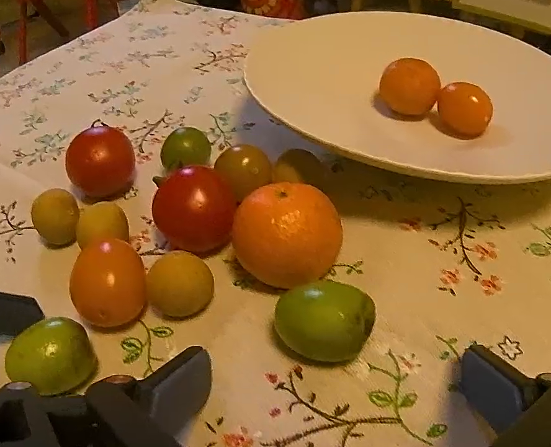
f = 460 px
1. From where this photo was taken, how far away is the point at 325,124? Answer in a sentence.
In camera coordinates, the point at 325,124 has a depth of 0.234 m.
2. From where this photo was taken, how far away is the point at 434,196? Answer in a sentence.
In camera coordinates, the point at 434,196 has a depth of 0.211 m.
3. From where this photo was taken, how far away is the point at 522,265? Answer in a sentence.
In camera coordinates, the point at 522,265 has a depth of 0.176 m.
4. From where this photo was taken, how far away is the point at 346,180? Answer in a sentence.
In camera coordinates, the point at 346,180 has a depth of 0.225 m.
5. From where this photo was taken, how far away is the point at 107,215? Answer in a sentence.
In camera coordinates, the point at 107,215 has a depth of 0.193 m.
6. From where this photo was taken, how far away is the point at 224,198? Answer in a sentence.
In camera coordinates, the point at 224,198 has a depth of 0.193 m.
